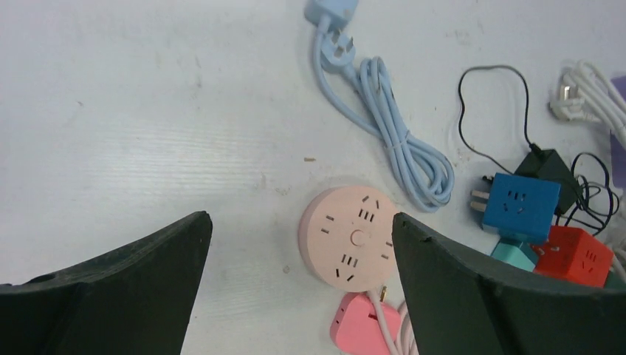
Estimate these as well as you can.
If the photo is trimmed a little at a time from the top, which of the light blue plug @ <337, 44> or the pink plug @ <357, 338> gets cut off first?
the light blue plug
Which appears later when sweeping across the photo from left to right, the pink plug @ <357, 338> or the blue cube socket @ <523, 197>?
the blue cube socket
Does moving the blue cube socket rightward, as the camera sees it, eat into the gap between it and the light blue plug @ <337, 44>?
no
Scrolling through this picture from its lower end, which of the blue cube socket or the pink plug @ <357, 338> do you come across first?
the pink plug
